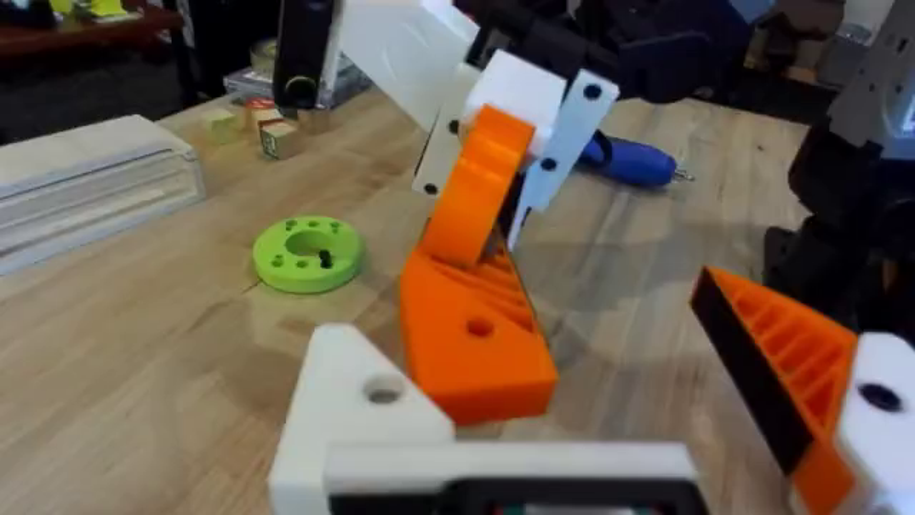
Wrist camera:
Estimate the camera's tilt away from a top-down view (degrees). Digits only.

53

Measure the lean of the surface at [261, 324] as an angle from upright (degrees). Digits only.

90

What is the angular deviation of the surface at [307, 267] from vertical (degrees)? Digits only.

80

